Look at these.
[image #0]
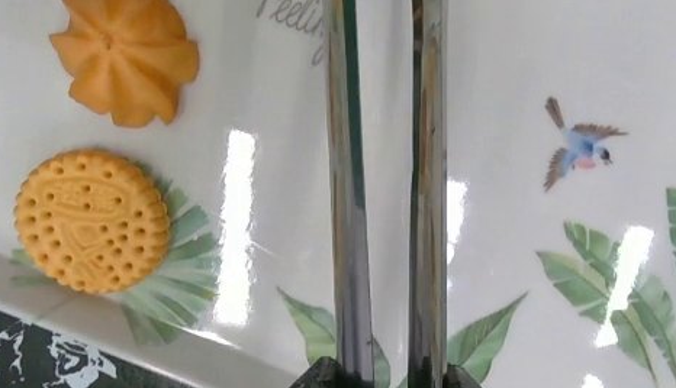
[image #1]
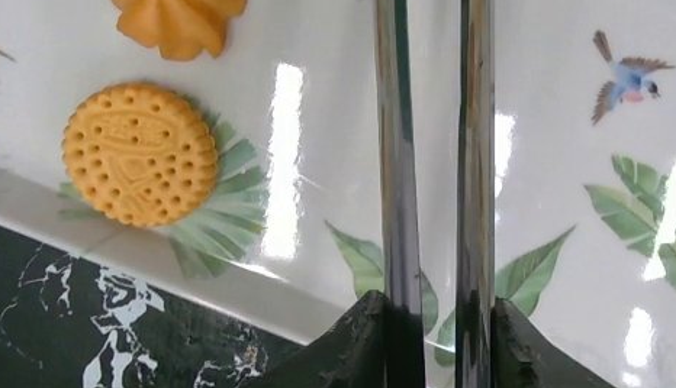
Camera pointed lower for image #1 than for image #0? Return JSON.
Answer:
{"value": "yes"}
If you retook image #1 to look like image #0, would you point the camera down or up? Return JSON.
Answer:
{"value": "up"}
